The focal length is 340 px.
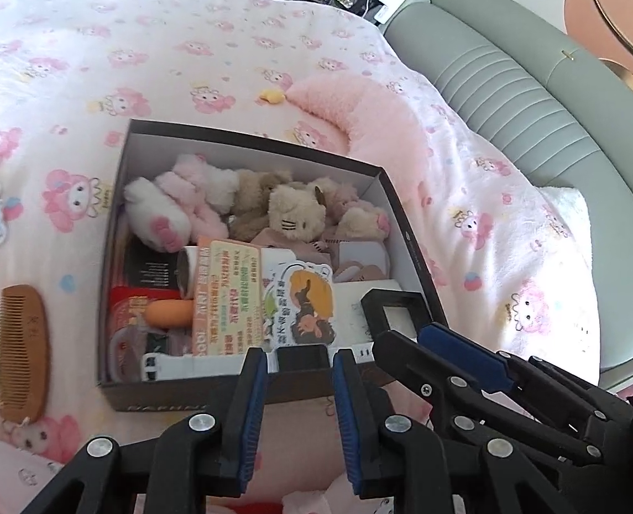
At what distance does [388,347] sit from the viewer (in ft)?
0.477

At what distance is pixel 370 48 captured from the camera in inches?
35.28

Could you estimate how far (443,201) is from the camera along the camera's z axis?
56.3 centimetres

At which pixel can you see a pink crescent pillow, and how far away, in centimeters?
[371, 117], 53.9 centimeters

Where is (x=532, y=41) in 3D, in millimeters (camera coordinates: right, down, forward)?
(684, -679, 739)

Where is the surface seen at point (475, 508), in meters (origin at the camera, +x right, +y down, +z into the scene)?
(0.040, 0.060, 0.059)

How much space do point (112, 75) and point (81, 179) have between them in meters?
0.261

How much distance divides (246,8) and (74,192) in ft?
3.076

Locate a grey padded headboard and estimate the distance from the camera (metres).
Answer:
(520, 84), 0.772 metres

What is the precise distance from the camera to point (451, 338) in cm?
16.1

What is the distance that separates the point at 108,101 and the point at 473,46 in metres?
1.092

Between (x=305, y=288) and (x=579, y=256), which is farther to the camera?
(x=579, y=256)

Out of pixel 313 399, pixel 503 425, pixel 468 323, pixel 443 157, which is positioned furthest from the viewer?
pixel 443 157

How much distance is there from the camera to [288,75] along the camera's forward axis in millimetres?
672

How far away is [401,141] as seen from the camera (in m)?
0.508

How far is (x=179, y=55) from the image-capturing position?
55.4 centimetres

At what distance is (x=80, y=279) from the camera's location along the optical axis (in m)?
0.263

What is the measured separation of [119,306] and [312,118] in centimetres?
50.8

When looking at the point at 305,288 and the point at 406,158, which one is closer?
the point at 305,288

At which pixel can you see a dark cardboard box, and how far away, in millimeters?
(396,211), 388 millimeters

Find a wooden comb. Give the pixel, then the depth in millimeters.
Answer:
(24,352), 197 millimeters
